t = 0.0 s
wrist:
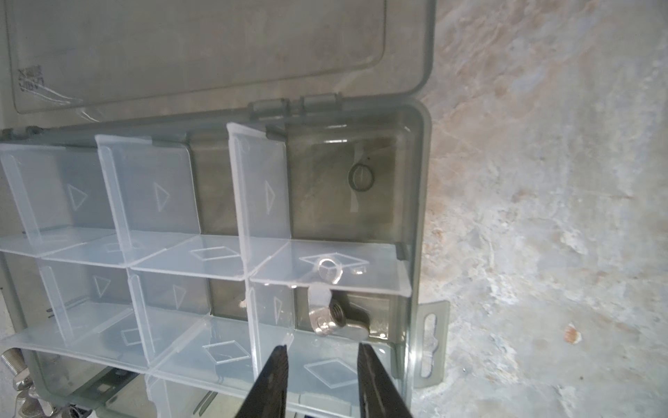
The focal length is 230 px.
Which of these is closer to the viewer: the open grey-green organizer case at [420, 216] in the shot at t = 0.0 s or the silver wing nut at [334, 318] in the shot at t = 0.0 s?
The open grey-green organizer case
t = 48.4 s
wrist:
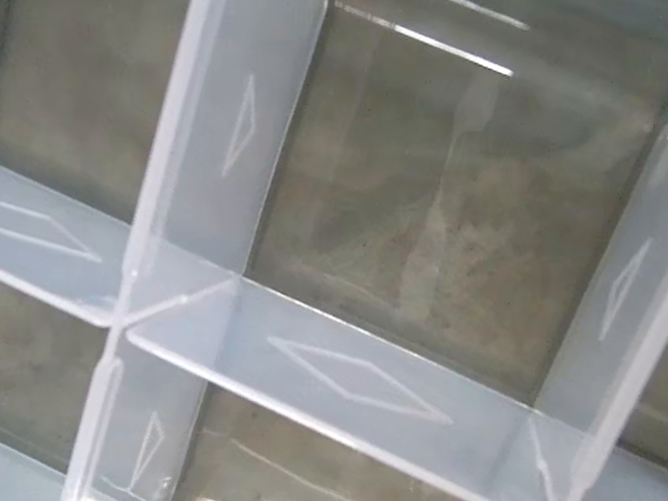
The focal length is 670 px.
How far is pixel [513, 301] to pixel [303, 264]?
47 millimeters
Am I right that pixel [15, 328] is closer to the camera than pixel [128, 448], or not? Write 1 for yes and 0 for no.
0
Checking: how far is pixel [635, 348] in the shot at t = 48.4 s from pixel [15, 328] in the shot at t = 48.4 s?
149 millimeters
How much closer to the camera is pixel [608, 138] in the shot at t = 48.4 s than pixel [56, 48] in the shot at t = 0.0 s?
36 millimeters
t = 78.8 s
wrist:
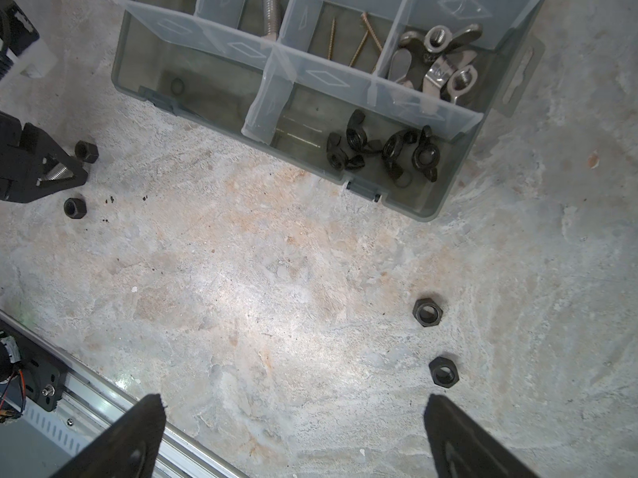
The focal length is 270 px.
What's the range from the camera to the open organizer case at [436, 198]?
209 millimeters
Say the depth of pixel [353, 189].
213 millimeters
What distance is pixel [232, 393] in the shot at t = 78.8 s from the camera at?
286 millimeters
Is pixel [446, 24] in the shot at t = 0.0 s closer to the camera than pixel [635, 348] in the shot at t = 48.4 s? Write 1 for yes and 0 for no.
0
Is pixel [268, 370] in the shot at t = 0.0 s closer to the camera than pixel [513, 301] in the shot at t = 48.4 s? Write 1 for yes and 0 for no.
1
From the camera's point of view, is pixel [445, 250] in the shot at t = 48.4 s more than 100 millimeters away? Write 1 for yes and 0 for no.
1
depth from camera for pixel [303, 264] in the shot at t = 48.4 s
155 millimeters
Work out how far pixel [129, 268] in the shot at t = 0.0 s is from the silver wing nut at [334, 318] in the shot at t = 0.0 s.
119 millimeters
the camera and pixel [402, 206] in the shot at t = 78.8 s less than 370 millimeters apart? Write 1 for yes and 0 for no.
1
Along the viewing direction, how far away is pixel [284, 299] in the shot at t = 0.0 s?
148 millimeters
